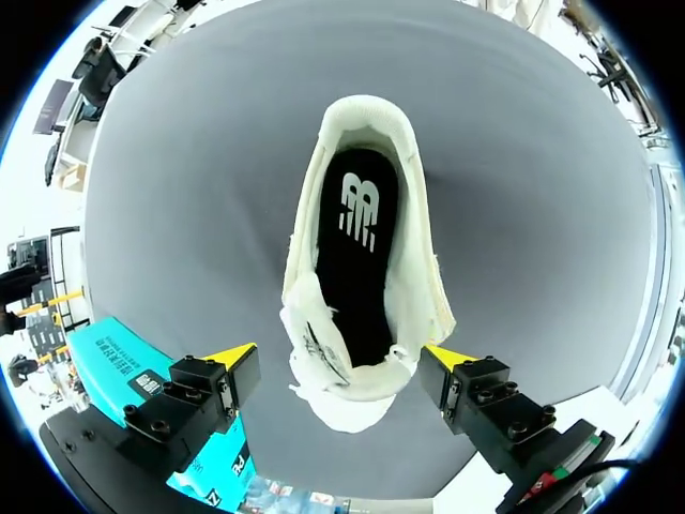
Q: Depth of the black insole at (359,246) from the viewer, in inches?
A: 6.9 in
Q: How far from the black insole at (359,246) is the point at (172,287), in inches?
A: 10.6 in
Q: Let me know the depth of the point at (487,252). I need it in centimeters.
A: 19.4 cm
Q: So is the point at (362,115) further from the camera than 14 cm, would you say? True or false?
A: false
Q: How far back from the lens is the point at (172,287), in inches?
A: 10.1 in
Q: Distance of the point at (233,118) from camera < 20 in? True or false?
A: true
